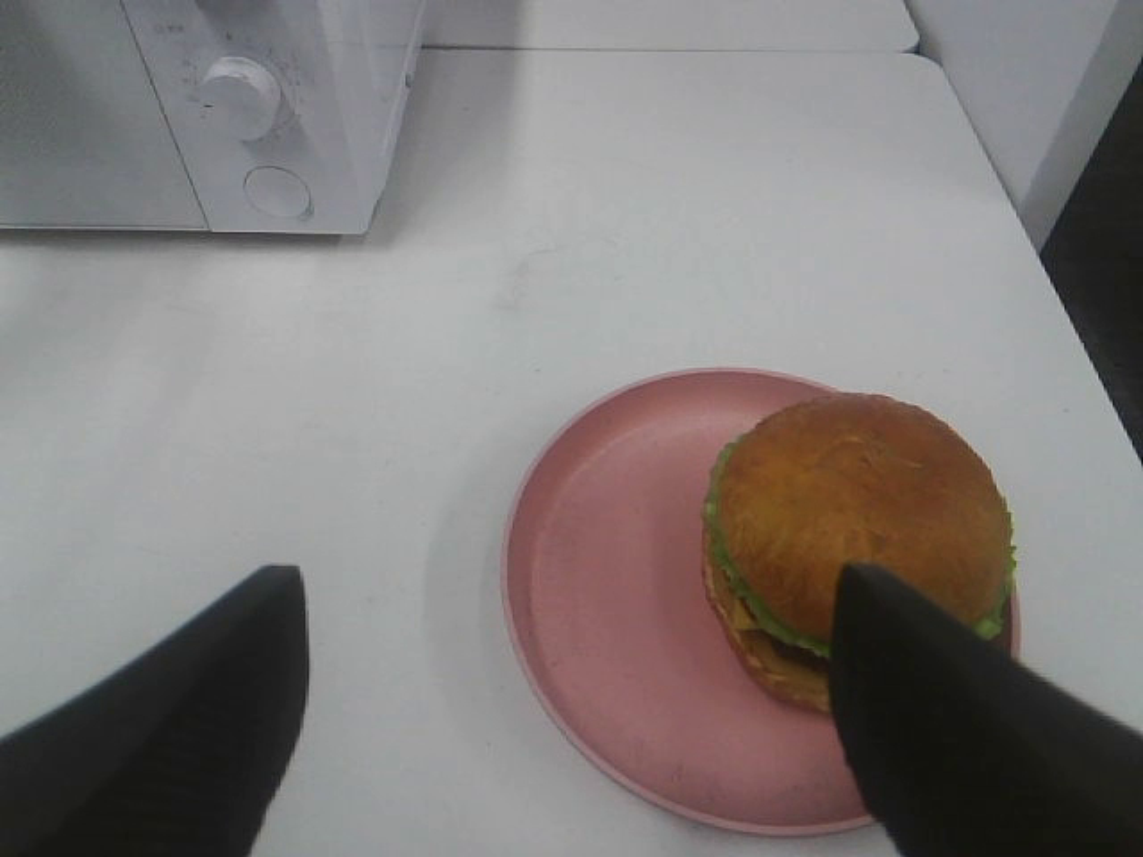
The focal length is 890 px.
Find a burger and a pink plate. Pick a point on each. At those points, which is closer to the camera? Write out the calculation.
Burger: at (858, 509), depth ≈ 30.3 cm
Pink plate: at (608, 609), depth ≈ 37.7 cm
Depths: 30.3 < 37.7
Answer: burger
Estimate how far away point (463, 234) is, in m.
0.55
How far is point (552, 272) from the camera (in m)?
0.52
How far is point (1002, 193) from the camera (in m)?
0.57
